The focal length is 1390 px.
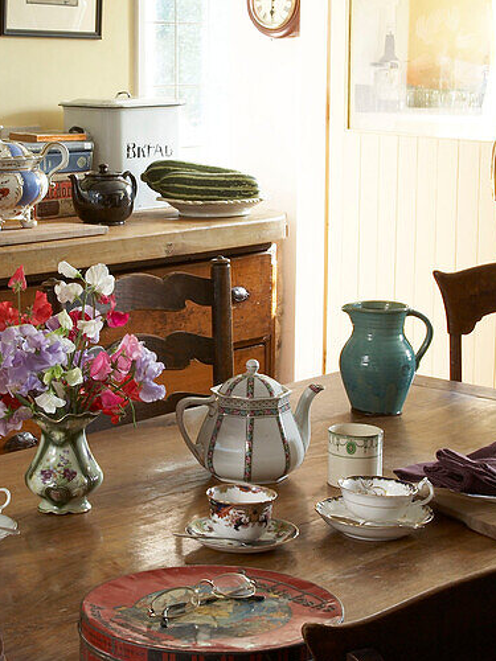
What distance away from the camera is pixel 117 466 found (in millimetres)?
1964

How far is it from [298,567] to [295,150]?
4031 mm

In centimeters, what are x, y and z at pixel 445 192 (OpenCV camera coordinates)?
(67, -47, 481)

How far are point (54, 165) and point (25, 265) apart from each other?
60cm

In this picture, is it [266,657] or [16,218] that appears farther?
[16,218]

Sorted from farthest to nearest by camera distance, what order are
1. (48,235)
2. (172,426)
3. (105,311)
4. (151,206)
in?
(151,206)
(48,235)
(172,426)
(105,311)

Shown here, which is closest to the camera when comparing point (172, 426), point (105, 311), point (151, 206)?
point (105, 311)

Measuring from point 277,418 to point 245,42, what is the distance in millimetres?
4046

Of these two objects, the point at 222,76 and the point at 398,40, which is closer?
the point at 398,40

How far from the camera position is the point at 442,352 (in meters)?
4.86

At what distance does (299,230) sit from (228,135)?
2.02 feet

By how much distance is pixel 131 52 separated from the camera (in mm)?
4413

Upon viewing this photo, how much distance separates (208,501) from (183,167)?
7.59ft

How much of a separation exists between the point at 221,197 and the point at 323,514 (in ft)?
7.79

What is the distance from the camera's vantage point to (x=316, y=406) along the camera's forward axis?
2.27m

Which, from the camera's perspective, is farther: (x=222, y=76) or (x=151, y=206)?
(x=222, y=76)

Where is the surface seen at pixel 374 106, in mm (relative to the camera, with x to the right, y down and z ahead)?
(455, -804, 5040)

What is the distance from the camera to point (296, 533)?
165 cm

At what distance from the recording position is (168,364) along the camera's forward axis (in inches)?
91.9

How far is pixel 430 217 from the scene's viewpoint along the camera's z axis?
4.86 m

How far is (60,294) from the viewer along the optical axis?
64.6 inches

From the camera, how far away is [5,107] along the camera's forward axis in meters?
4.07

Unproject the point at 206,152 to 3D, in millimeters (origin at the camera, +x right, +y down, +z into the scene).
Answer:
(-176, -759, 5964)
